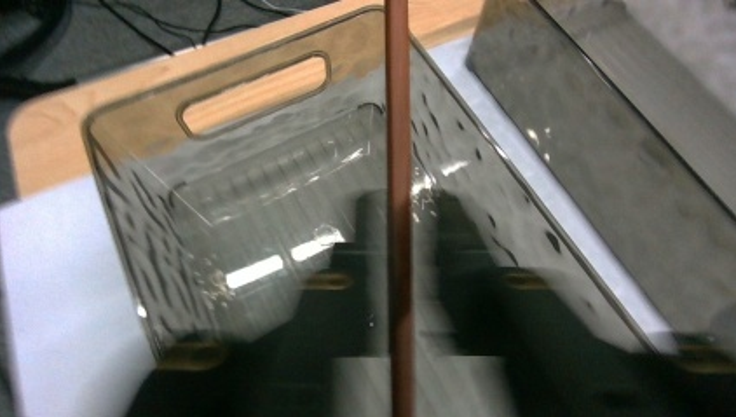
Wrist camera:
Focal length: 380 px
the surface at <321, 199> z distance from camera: 23.3 centimeters
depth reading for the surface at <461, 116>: 17.6 centimeters
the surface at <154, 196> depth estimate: 21.3 centimeters
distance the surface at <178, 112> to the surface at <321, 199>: 9.0 centimeters
